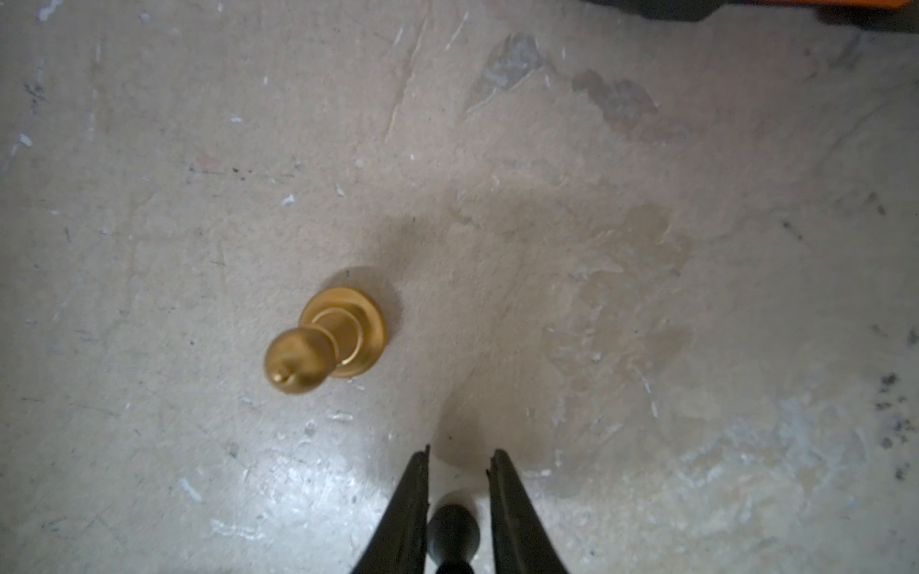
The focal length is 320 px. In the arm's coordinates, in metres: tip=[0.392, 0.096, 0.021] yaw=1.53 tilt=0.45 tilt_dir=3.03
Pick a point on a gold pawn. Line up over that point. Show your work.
Gold pawn: pixel (342, 319)
Spot straight below the gripper: (458, 451)
Error right in the picture: about -0.032 m
Error up in the picture: about 0.043 m
Picture right, in the arm's axes = (cos(yaw), sin(yaw)) = (cos(1.53), sin(1.53)) = (0.041, 0.999)
Picture up, in the arm's axes = (-sin(yaw), cos(yaw)) = (-0.999, 0.041)
Move = error right * picture right + error up * picture up = -0.032 * (0.041, 0.999) + 0.043 * (-0.999, 0.041) = (-0.044, -0.030) m
Goal = tip + move = (0.392, 0.096) + (-0.044, -0.030) = (0.348, 0.066) m
Distance to move = sqrt((-0.044)^2 + (-0.030)^2) = 0.053 m
Lined up already (within 0.02 m)? 0.053 >= 0.02, so no
